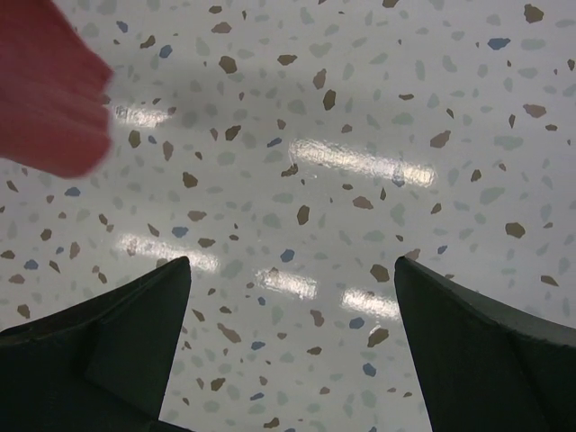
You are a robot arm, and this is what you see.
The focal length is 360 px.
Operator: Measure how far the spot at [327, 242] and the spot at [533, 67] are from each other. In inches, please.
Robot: 10.1 inches.
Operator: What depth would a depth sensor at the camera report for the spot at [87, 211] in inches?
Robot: 15.7 inches.
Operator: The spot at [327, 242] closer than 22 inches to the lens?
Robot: Yes.
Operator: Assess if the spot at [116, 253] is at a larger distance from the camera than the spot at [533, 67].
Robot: Yes.
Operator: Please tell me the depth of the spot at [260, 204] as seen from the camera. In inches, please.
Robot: 14.7 inches.
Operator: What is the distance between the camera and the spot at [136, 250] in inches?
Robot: 15.5 inches.
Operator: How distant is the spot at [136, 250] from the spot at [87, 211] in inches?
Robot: 2.8 inches.
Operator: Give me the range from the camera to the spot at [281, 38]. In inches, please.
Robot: 14.1 inches.
